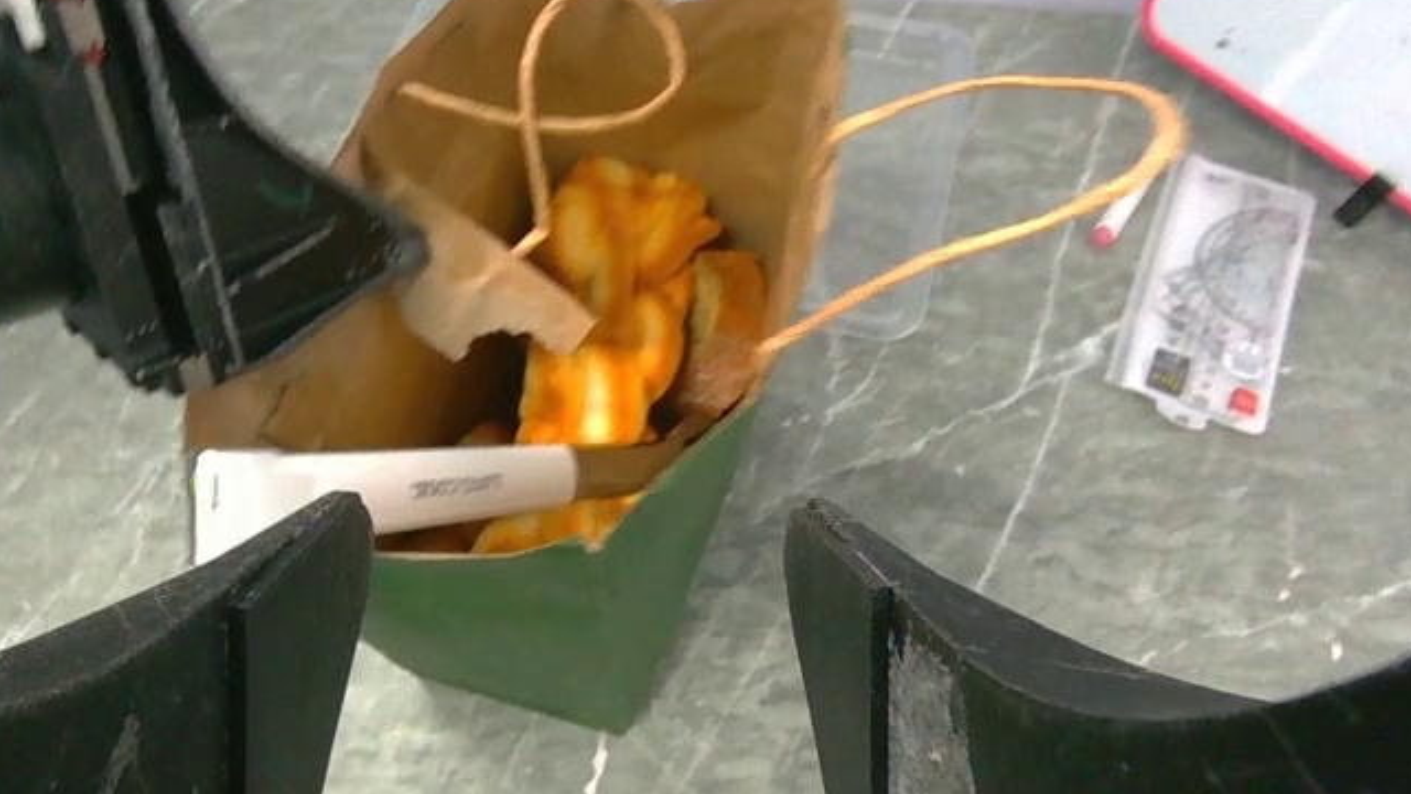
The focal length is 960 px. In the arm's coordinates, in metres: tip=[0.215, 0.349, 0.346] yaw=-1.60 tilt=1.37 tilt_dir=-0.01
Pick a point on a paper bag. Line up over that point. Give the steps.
Paper bag: at (351, 387)
Going straight down, the gripper lands at: (669, 787)
Offset right in the picture ≈ -0.088 m
Offset up in the picture ≈ 0.093 m
Picture right, in the arm's axes = (cos(yaw), sin(yaw)) = (cos(-1.60), sin(-1.60)) = (-0.029, -1.000)
Picture up, in the arm's axes = (-sin(yaw), cos(yaw)) = (1.000, -0.029)
Move = offset right × picture right + offset up × picture up = -0.088 × (-0.029, -1.000) + 0.093 × (1.000, -0.029) = (0.096, 0.085) m
Target = tip + move = (0.215, 0.349) + (0.096, 0.085) = (0.311, 0.434) m
Distance to move = √(0.096² + 0.085²) = 0.128 m
Lined up to begin with (within 0.02 m)? 0.128 ≥ 0.02, so no
